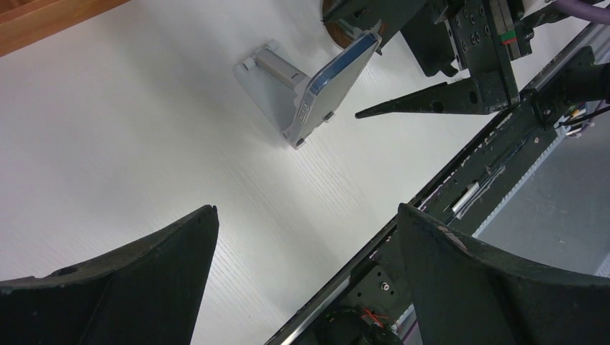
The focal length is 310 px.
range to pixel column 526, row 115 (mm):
550
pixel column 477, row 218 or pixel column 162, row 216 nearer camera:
pixel column 162, row 216
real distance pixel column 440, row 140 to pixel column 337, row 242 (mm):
225
